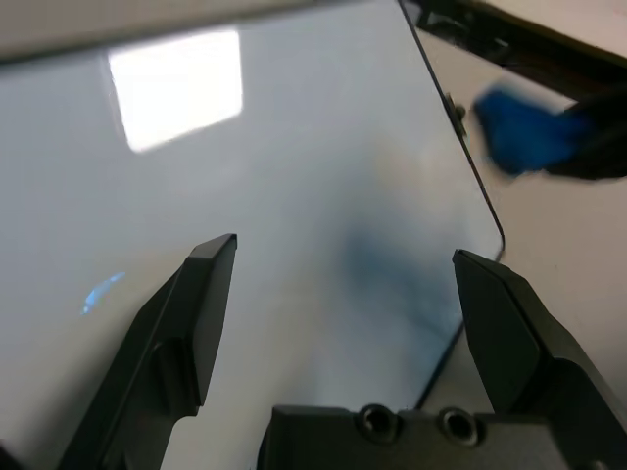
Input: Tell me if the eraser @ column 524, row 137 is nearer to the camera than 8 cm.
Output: No.
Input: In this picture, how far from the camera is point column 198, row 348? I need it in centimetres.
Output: Approximately 8.4 cm.
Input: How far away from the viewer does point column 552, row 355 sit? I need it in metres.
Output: Approximately 0.077 m.
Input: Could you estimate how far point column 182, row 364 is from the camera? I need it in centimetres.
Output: Approximately 8.2 cm.
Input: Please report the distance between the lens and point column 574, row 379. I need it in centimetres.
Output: Approximately 7.6 cm.
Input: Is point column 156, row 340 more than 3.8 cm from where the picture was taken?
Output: Yes.
